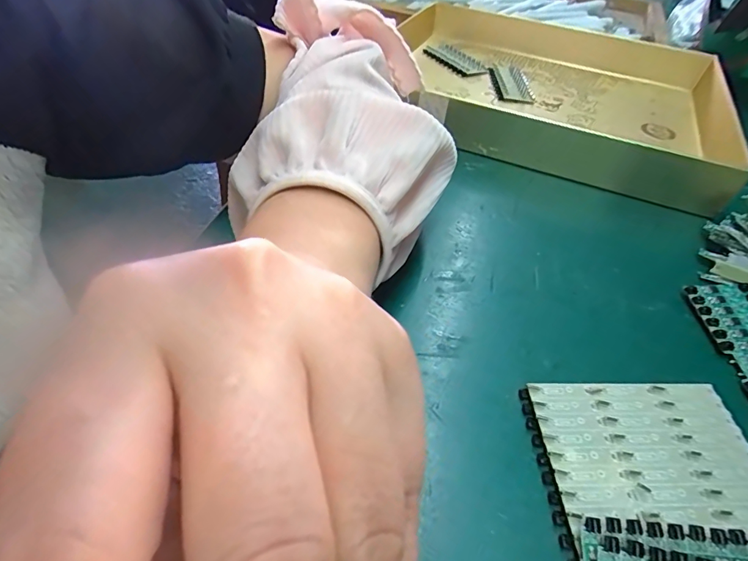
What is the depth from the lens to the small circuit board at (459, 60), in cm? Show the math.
Opposite edges: (427, 45), (481, 75)
True span across the view ~ 7.1 cm
Apparent span = sqrt((481 - 427)**2 + (75 - 45)**2) = 62 px
Focal length ~ 430 px
Depth = focal length * true span / apparent span = 430 * 7.1 / 62 = 49.2 cm
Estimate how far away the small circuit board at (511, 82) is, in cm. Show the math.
Opposite edges: (488, 68), (533, 103)
True span across the view ~ 6.2 cm
Apparent span = sqrt((533 - 488)**2 + (103 - 68)**2) = 57 px
Depth = focal length * true span / apparent span = 430 * 6.2 / 57 = 46.8 cm
